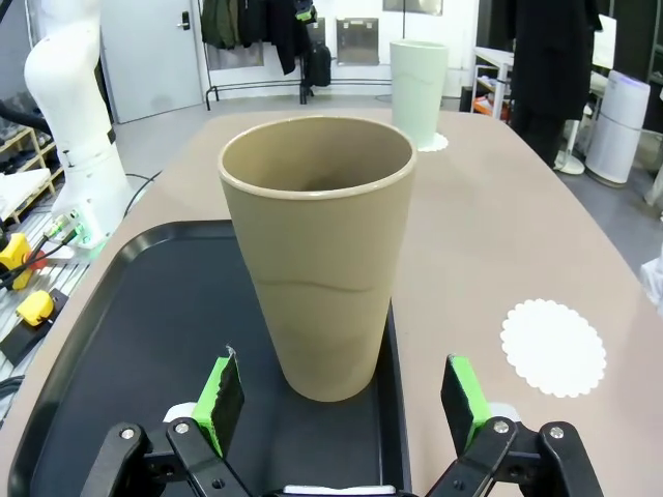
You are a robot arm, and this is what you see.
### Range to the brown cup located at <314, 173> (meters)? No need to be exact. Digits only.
0.20

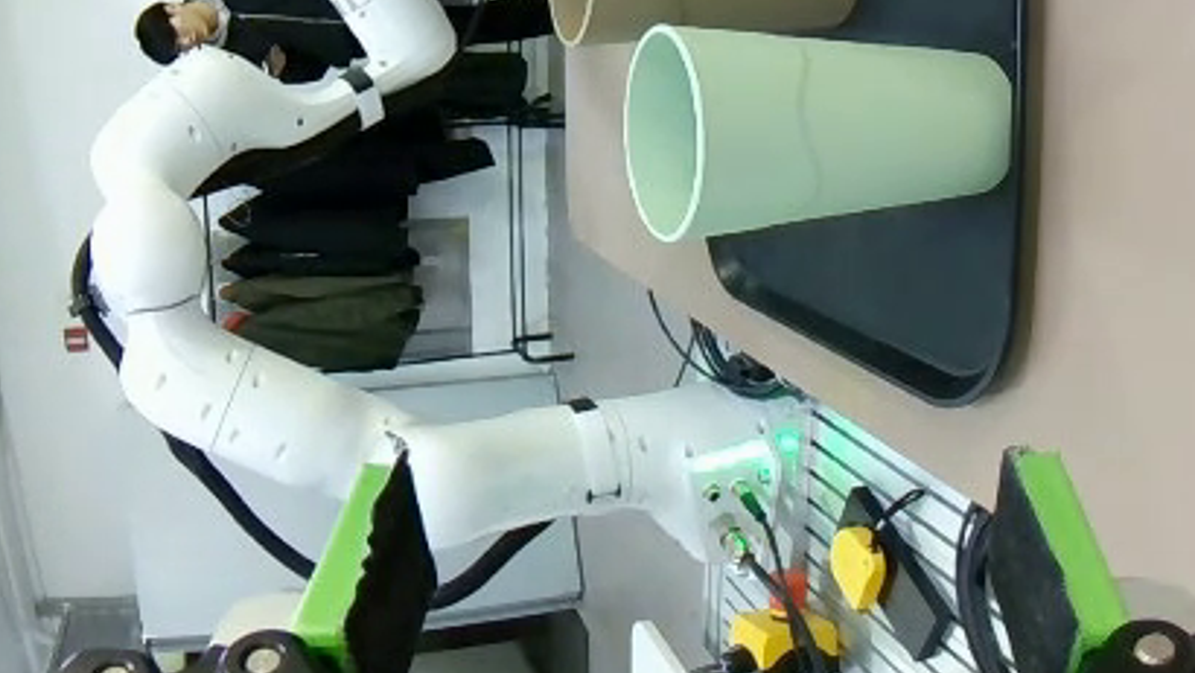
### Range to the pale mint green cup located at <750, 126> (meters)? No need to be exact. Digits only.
0.39

